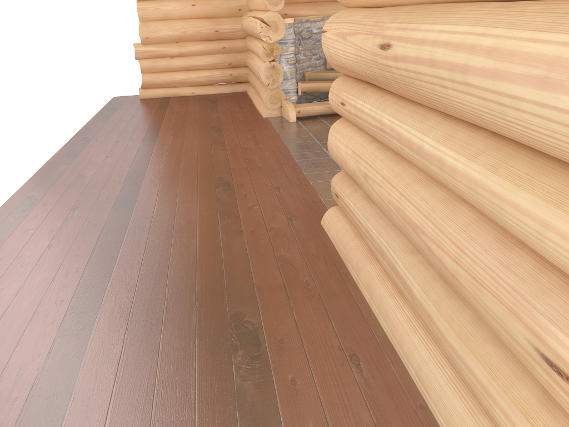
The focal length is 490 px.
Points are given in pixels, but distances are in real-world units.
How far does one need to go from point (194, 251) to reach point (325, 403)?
1.81 meters

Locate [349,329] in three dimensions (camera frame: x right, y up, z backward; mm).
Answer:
(355, -639, -2706)

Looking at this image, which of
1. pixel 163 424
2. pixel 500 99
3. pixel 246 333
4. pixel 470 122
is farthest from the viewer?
pixel 246 333

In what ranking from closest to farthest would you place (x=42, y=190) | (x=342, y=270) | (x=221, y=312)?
(x=221, y=312)
(x=342, y=270)
(x=42, y=190)

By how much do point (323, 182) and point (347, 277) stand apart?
194 centimetres

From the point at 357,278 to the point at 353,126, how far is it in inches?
41.9

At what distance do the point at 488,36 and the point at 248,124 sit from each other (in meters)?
6.36

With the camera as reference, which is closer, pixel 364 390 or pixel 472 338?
pixel 472 338

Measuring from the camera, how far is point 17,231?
4.24m

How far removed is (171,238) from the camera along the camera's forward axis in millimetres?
3928

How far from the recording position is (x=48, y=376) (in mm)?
2479

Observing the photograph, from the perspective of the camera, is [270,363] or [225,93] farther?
[225,93]

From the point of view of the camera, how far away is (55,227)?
4.27 m

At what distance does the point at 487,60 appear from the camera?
1.54m

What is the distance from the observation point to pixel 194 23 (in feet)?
33.6

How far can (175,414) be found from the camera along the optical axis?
2.20m

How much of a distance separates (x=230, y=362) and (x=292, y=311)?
0.54 m

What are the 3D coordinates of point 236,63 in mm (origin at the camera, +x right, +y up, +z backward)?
(-1036, 3266, -10748)

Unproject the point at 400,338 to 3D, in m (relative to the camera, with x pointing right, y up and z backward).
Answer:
(0.59, -0.63, -2.49)

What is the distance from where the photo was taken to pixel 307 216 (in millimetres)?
4207

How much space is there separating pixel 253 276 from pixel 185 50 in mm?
8331

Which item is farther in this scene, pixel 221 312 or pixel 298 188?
pixel 298 188

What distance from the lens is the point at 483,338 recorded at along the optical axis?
1.91m
